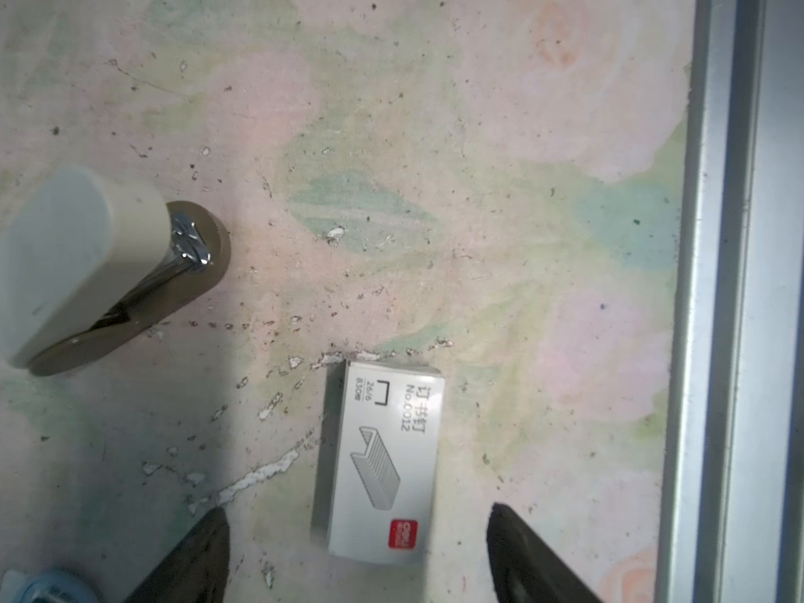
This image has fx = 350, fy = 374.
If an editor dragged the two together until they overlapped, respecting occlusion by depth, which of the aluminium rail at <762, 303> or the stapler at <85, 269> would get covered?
The aluminium rail.
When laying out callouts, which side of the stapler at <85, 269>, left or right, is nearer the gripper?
Right.
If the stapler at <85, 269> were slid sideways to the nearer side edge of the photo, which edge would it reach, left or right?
Left.
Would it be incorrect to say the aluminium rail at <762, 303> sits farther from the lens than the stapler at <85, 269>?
No.
